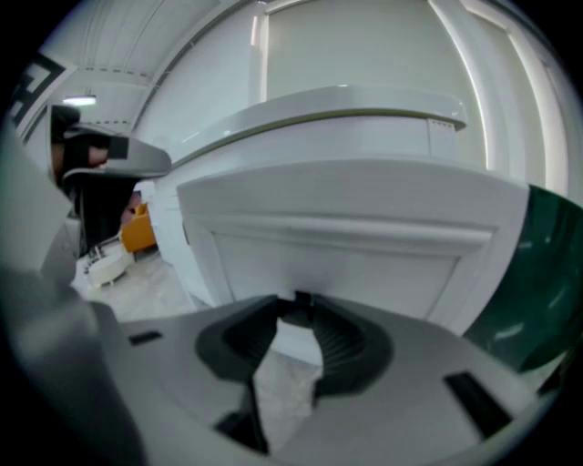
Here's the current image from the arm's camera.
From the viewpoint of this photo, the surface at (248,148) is 24 centimeters away.
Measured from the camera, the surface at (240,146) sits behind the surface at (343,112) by 9 centimeters.
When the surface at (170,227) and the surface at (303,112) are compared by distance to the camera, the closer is the surface at (303,112).
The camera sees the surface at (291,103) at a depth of 17 centimeters.
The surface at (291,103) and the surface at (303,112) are 3 centimeters apart.
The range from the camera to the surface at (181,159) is 30 centimeters.
